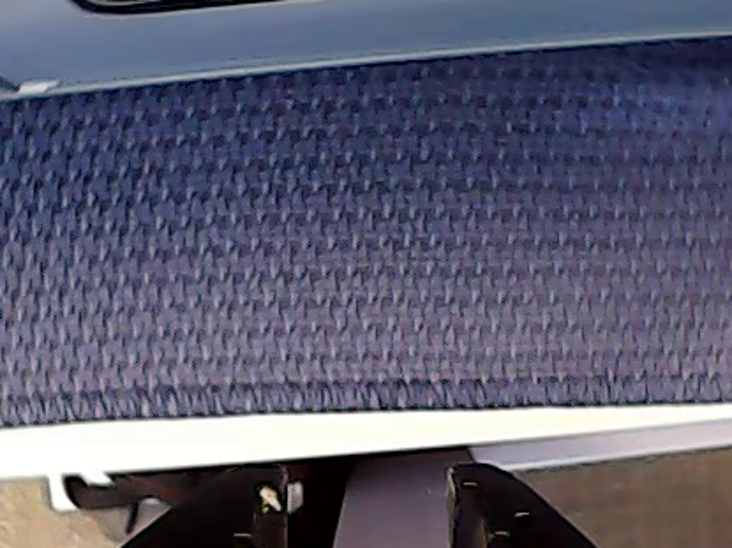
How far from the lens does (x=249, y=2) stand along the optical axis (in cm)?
26.8

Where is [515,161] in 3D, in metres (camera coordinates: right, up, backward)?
(0.041, 0.031, -0.316)

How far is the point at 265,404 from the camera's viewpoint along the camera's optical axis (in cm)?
32.3

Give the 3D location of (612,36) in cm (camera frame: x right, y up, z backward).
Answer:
(6.6, 6.4, -30.9)

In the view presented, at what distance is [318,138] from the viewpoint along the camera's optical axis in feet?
1.03

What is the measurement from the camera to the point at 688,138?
31.6 centimetres

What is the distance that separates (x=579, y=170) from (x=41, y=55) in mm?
146

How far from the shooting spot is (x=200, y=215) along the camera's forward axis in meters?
0.32

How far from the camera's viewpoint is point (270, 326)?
1.041 feet

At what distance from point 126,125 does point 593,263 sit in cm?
13.4

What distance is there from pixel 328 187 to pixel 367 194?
0.01 meters

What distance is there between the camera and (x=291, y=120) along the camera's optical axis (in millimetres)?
315

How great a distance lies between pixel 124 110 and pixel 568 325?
136 millimetres

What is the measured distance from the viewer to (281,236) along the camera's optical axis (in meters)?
0.32

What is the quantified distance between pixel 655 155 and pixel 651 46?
3.0 cm

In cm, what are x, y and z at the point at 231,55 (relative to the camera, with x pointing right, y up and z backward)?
(-3.5, 5.8, -30.5)

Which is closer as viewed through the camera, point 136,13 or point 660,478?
point 136,13

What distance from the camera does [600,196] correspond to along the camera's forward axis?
1.039 feet

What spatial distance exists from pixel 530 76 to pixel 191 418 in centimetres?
13.4

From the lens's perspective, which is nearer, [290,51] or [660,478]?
[290,51]

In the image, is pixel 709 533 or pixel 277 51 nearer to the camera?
pixel 277 51
